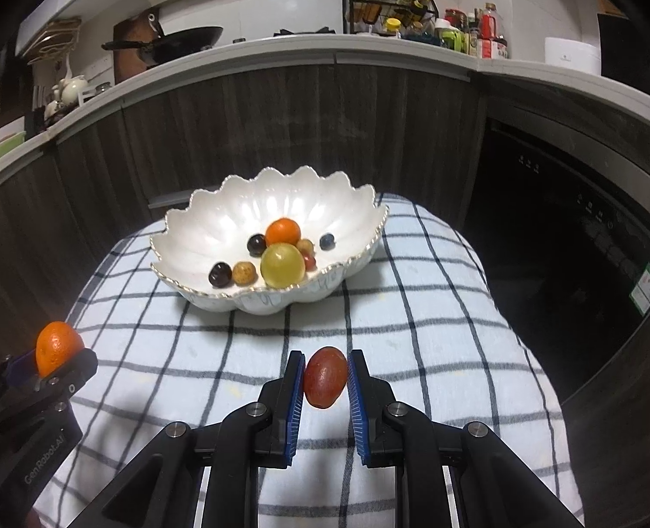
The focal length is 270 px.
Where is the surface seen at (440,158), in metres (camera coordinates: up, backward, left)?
(0.300, -0.662, -0.320)

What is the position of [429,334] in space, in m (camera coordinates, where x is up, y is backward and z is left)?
(-0.065, -0.231, -0.098)

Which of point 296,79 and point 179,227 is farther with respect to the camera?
point 296,79

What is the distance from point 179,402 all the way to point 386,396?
192 mm

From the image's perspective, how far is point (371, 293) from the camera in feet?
0.925

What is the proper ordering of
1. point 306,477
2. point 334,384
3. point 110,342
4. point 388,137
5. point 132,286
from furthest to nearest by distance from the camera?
point 388,137
point 132,286
point 110,342
point 306,477
point 334,384

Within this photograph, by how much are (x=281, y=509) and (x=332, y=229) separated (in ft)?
1.080

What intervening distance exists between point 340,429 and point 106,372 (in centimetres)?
24.4

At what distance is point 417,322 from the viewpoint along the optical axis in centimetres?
24.5

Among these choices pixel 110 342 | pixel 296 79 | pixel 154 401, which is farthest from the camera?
pixel 296 79

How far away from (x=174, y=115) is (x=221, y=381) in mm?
672

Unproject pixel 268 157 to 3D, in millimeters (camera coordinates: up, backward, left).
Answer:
(280, -653, 146)

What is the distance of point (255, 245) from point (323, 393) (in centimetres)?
24.5

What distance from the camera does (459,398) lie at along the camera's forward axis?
0.176m

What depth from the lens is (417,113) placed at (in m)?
0.582

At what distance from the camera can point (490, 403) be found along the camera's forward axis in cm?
16.6

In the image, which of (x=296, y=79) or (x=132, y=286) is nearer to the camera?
(x=132, y=286)

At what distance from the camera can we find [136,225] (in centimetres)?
73.0

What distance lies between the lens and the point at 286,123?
59.7cm

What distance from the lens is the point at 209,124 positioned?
57.6cm

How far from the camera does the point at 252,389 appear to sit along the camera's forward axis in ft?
0.652

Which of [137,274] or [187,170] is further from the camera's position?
[187,170]

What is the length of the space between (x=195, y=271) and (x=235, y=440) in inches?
10.93
